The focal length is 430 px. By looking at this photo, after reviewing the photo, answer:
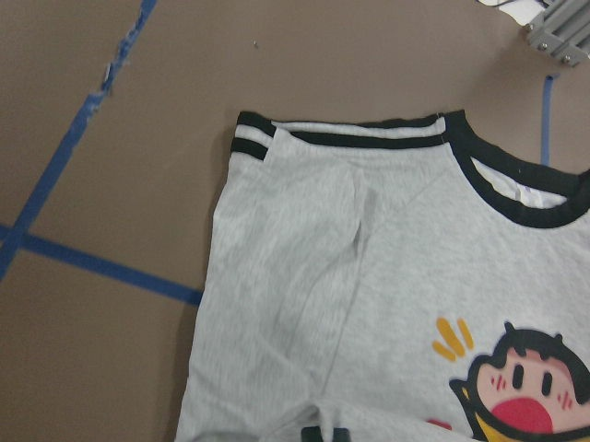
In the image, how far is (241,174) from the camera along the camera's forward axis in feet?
1.04

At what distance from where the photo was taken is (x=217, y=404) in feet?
0.88

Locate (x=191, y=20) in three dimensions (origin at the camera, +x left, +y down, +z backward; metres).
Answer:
(0.089, -0.173, -0.365)

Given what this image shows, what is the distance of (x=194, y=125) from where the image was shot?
1.097 feet

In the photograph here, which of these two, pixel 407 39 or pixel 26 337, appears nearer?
pixel 26 337

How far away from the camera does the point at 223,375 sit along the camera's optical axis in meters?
0.27

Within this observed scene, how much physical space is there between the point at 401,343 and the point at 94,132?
0.27 metres

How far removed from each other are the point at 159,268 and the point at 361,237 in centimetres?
15.5

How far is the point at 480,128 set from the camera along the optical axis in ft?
1.39

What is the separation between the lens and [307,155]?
344 mm

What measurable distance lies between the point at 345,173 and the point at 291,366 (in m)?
0.16

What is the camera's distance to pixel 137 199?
0.992 ft

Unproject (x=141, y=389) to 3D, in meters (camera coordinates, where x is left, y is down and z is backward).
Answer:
(0.094, 0.102, -0.263)

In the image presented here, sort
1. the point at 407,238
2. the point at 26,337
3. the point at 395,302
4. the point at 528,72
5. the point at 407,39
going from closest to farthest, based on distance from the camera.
the point at 26,337, the point at 395,302, the point at 407,238, the point at 407,39, the point at 528,72

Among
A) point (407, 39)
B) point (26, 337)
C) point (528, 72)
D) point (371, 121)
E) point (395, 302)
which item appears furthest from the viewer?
point (528, 72)

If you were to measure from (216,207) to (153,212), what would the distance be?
0.04 metres

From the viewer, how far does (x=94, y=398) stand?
0.836 ft

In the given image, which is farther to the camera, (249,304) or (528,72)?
(528,72)

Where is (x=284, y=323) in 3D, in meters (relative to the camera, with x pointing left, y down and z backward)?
(0.008, 0.070, -0.298)

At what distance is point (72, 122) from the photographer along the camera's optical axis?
1.005 ft

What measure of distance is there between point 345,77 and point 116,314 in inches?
10.91

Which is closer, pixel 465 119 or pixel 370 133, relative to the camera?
pixel 370 133

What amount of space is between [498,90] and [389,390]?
328 millimetres
